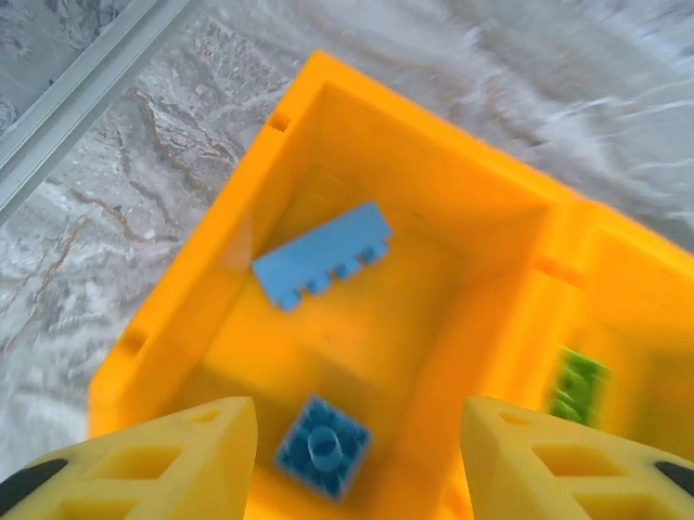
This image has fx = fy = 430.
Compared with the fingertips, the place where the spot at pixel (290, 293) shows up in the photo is higher.
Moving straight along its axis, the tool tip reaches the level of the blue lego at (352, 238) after 4.3 inches.
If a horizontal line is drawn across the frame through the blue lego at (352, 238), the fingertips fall below it.
